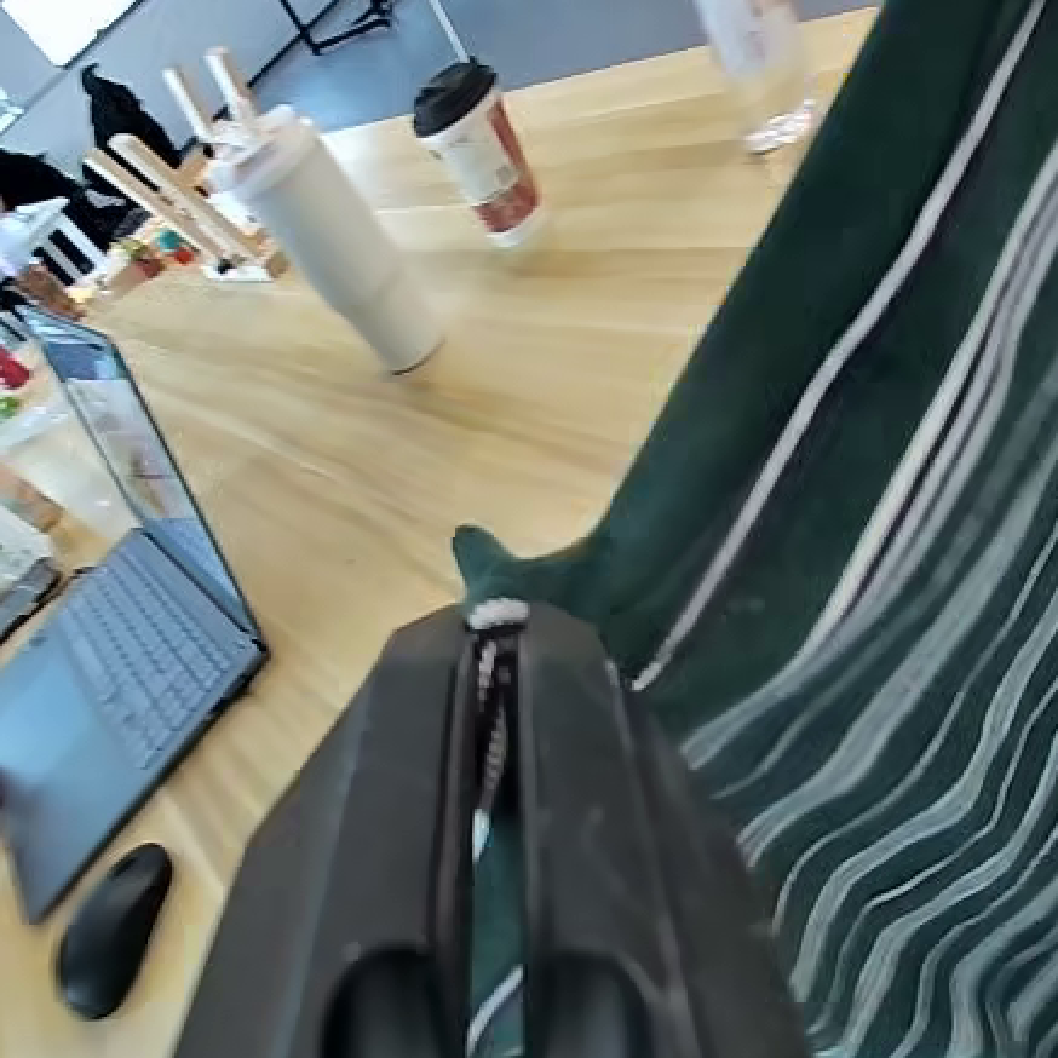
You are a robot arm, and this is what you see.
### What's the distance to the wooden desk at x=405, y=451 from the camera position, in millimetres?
Approximately 590 millimetres.

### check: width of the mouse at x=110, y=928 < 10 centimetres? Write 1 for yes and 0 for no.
1

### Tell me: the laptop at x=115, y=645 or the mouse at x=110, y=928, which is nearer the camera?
The mouse is nearer the lens.

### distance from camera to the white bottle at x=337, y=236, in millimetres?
573 millimetres from the camera.

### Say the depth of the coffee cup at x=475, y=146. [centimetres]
It's roughly 60.9 centimetres from the lens.

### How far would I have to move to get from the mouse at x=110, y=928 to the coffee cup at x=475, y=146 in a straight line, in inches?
Just about 24.6 inches.

